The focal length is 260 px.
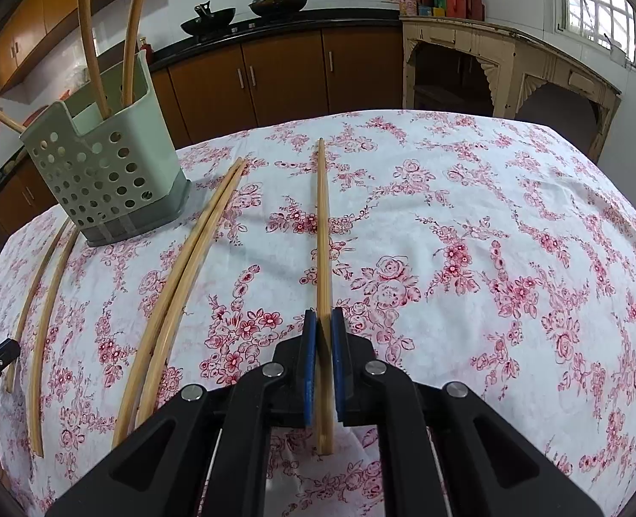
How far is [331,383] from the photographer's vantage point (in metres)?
0.112

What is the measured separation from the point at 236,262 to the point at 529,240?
8.41 inches

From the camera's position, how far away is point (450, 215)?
0.175 m

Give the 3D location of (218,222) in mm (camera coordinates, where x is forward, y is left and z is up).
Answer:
(192, 77, 28)

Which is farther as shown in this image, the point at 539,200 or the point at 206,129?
the point at 206,129

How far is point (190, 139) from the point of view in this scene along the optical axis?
3.962ft

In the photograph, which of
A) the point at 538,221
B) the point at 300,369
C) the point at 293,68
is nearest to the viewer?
the point at 300,369

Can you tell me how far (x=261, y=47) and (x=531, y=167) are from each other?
123.1 cm

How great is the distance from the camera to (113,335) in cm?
13.5

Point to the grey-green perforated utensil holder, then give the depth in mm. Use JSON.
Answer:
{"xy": [107, 176], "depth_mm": 150}

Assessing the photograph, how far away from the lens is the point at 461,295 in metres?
0.133

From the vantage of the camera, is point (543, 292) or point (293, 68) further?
point (293, 68)

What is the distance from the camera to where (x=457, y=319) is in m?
0.124

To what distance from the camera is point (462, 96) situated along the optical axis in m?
0.867

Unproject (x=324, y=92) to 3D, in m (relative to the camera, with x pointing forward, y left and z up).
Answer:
(1.151, -0.027, 0.845)

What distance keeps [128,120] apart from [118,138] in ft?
0.054

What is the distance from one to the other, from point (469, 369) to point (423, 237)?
3.55 inches

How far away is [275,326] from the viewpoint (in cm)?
13.4
